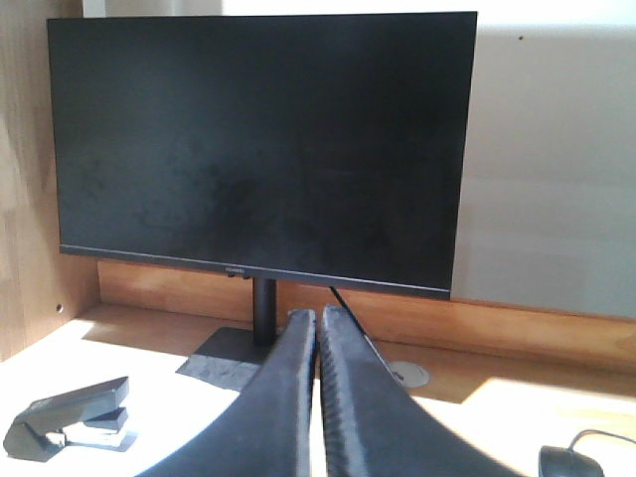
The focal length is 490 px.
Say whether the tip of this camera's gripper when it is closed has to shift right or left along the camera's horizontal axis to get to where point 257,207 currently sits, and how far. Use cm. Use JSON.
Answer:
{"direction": "left", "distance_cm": 7.8}

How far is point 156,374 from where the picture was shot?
695mm

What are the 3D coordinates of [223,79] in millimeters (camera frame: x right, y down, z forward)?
(-118, -173, 600)

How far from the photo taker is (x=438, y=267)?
58.3 centimetres

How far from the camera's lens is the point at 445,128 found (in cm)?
55.6

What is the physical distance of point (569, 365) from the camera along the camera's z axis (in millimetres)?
763

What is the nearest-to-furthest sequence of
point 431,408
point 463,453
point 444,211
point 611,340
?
point 463,453 < point 444,211 < point 431,408 < point 611,340

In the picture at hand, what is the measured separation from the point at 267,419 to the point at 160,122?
61.1 centimetres

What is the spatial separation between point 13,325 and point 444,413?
626 millimetres

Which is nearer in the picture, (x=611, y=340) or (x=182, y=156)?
(x=182, y=156)

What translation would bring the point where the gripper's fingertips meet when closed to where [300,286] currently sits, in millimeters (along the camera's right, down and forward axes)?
(-32, 82, 703)

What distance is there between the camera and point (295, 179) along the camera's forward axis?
60.5cm

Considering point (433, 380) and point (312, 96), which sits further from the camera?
point (433, 380)

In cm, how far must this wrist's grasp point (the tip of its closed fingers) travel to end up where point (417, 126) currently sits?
47.6

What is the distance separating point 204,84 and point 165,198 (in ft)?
0.514

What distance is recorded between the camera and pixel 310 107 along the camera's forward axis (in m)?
0.585

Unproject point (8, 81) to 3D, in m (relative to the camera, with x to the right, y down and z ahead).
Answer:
(-0.425, -0.190, 0.672)

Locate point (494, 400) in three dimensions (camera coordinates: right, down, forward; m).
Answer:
(0.237, 0.245, 0.668)

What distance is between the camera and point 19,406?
0.612 metres

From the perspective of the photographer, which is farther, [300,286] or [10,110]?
[300,286]

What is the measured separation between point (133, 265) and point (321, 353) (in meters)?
0.849

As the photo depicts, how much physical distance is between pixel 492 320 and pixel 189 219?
487 millimetres

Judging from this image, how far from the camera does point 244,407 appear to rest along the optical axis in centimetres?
7.5

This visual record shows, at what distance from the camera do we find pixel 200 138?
622 mm

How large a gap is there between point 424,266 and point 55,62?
21.49 inches

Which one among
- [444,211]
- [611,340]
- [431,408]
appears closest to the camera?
[444,211]

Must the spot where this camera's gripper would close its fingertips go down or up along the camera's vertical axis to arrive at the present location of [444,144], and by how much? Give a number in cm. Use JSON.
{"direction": "up", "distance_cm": 11.7}
